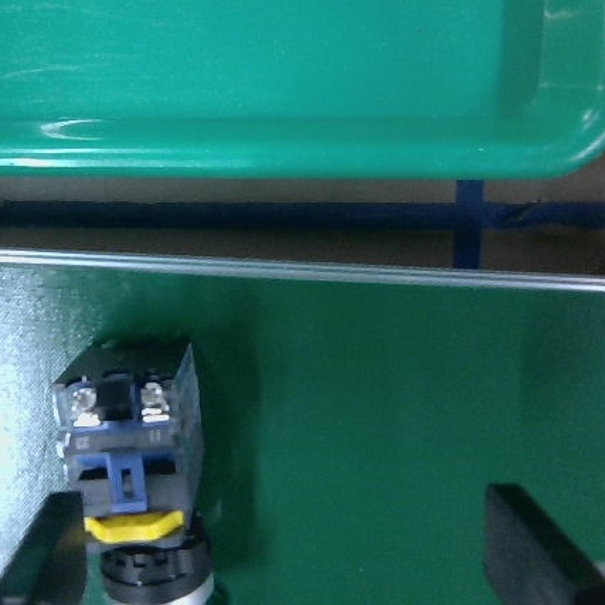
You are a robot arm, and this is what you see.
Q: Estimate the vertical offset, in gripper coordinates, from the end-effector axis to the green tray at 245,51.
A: Shift 124 millimeters up.
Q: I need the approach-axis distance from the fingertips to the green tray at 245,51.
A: I'd say 87 millimeters.
